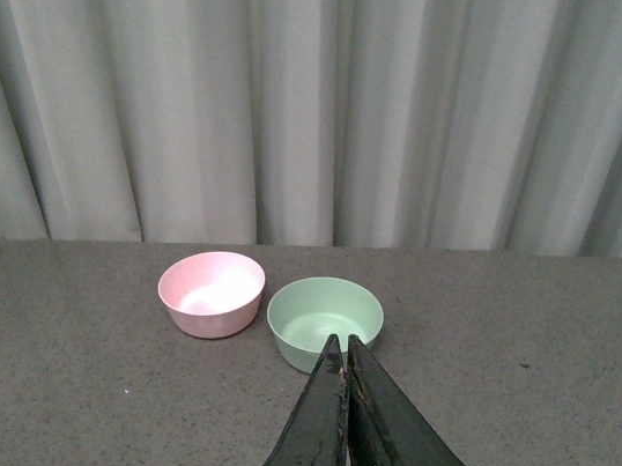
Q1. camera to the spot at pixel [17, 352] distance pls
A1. It's 47.4 cm away.

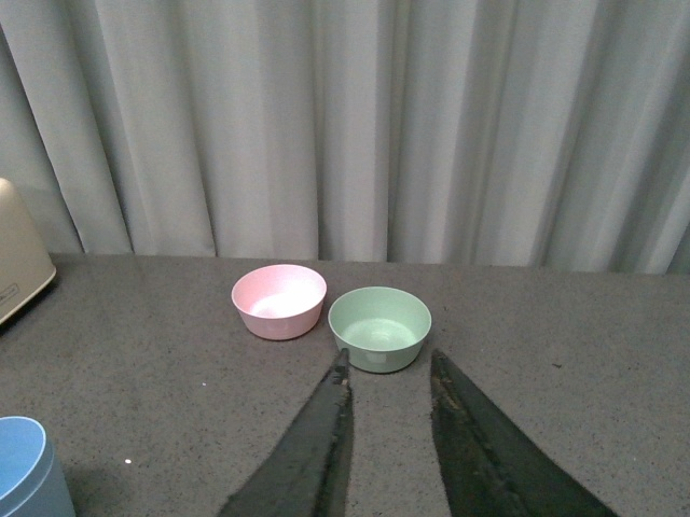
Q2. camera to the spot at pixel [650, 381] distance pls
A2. It's 47.0 cm away.

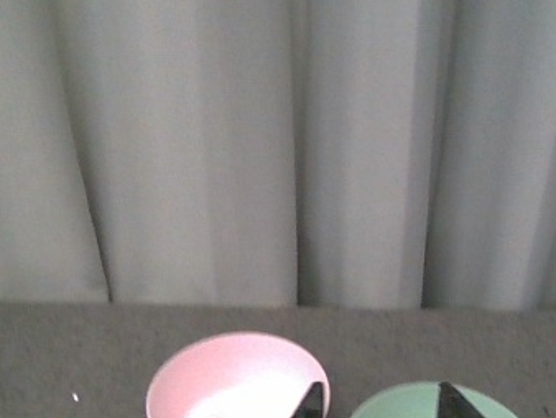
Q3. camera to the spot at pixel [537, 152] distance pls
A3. It's 51.7 cm away.

